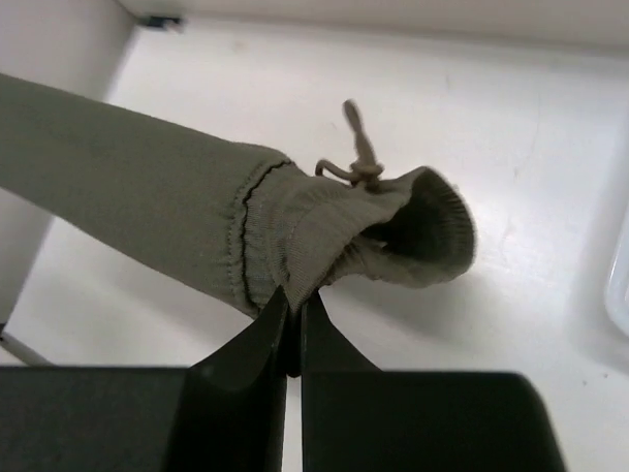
- Compute the depth of point (x=180, y=13) in camera coordinates. Reply in plain English.
- Point (x=180, y=13) has a depth from the camera of 0.798 meters.
- Seen from the camera, which is farther off, point (x=437, y=119) or point (x=156, y=280)? Reply in plain English.
- In terms of distance to the camera, between point (x=437, y=119) and point (x=156, y=280) the larger belongs to point (x=156, y=280).
- Along the viewing direction, how far away is point (x=390, y=347)? Reply in plain English.
- Point (x=390, y=347) appears at a camera distance of 0.514 meters.
- how far between point (x=256, y=366) and point (x=437, y=119)
Reply in plain English.
- The distance of point (x=256, y=366) from point (x=437, y=119) is about 0.557 meters.
